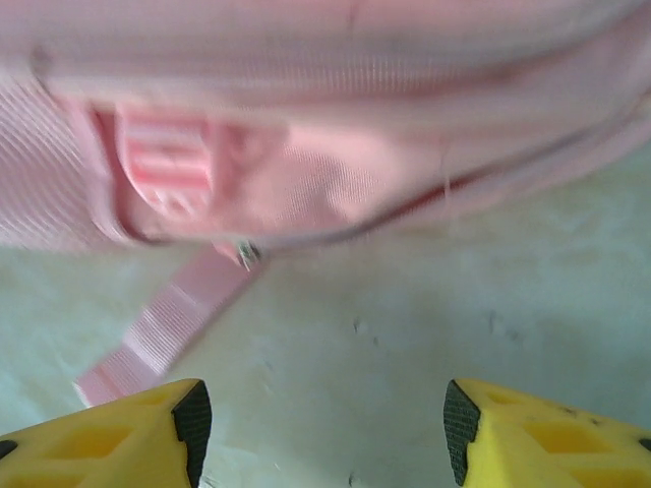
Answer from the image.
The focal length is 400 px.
Which one is more in the foreground, the spot at pixel (18, 333) or the spot at pixel (139, 237)? the spot at pixel (139, 237)
How far away from the viewer does the spot at pixel (617, 218) sit? Measure in millimeters. roughly 160 mm
Estimate how far from the lens the spot at pixel (327, 339) is. Measure in millimeters. roughly 162 mm
Length of the straight line joining the spot at pixel (206, 350) and the spot at pixel (624, 244)? Measure in millimeters. roughly 174 mm
In three-dimensional space, how far apart are the spot at pixel (139, 237) and the spot at pixel (318, 408)? Measure in millimeters. roughly 93 mm
Where along the depth axis is the spot at pixel (206, 350), counting from the camera? Measure in millimeters. roughly 168 mm
